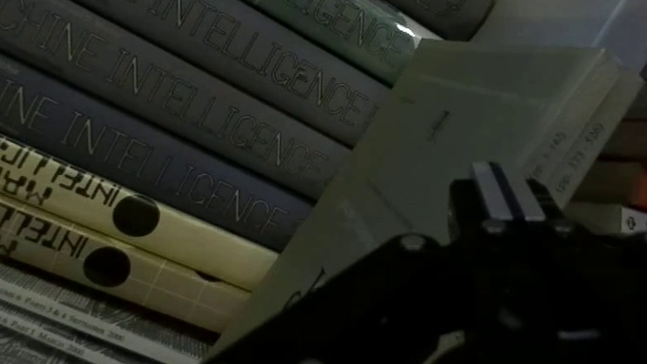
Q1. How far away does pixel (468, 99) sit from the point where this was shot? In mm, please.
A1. 237 mm

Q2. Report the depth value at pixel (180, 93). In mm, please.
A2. 315 mm

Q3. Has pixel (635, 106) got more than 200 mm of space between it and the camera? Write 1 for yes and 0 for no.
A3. 1

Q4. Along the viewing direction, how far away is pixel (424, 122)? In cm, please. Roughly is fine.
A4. 27 cm

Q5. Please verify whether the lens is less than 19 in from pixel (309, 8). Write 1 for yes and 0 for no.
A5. 1

